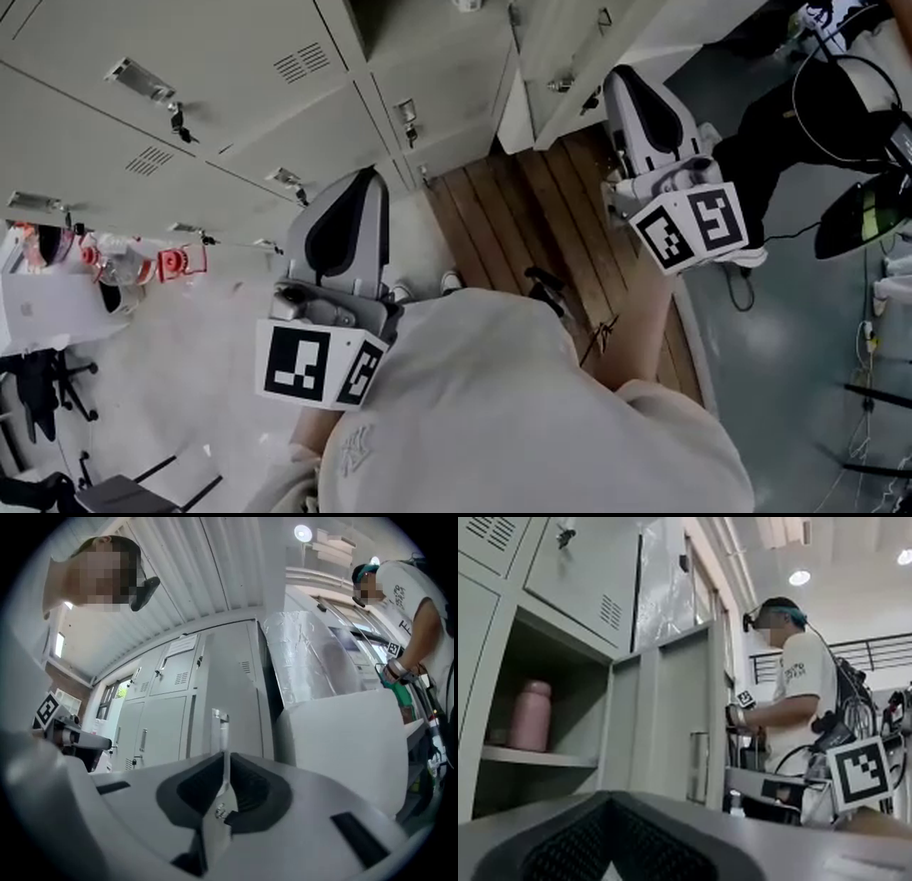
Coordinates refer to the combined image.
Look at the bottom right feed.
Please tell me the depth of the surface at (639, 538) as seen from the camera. The surface at (639, 538) sits about 63.4 cm away.
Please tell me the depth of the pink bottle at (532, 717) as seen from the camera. The pink bottle at (532, 717) sits about 37.6 cm away.
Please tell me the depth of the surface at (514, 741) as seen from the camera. The surface at (514, 741) sits about 34.8 cm away.
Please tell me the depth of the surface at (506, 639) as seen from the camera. The surface at (506, 639) sits about 25.8 cm away.
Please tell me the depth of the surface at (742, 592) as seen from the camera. The surface at (742, 592) sits about 627.5 cm away.
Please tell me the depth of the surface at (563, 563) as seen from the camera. The surface at (563, 563) sits about 35.5 cm away.
